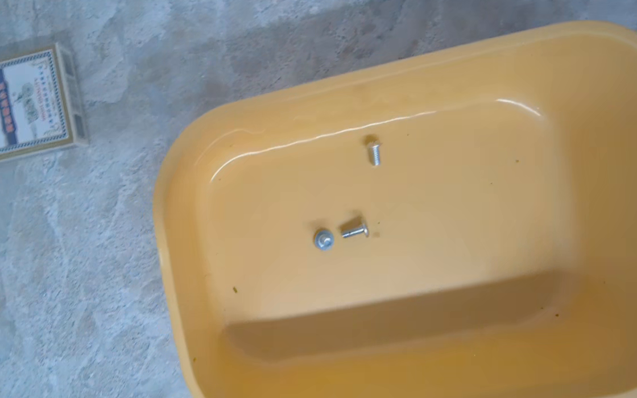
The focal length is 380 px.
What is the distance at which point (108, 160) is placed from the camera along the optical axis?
8.98 inches

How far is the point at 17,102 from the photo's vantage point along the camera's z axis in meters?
0.202

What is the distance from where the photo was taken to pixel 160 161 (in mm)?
233

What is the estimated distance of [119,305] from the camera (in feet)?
0.761

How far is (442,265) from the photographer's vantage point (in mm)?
256

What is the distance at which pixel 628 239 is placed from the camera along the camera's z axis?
0.780 ft

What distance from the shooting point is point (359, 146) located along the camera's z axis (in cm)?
24.6

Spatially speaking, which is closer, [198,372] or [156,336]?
[198,372]

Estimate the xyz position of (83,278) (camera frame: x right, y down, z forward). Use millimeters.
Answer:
(-159, 50, 228)

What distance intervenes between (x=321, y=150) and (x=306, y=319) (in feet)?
0.330

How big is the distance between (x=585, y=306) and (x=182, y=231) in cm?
23.2

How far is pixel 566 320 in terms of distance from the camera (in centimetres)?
25.7

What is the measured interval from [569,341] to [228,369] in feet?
0.617

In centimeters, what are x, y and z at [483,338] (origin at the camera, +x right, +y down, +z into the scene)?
(9.5, 8.0, 25.8)

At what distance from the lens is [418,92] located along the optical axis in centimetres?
23.6

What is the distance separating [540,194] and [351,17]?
14.9 centimetres

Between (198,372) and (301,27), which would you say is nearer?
(198,372)

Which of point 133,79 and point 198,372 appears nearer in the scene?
point 198,372

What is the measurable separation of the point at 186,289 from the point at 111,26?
16.7cm

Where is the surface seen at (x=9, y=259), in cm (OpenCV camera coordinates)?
(-21.1, 3.9, 22.0)

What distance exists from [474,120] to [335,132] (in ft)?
0.264
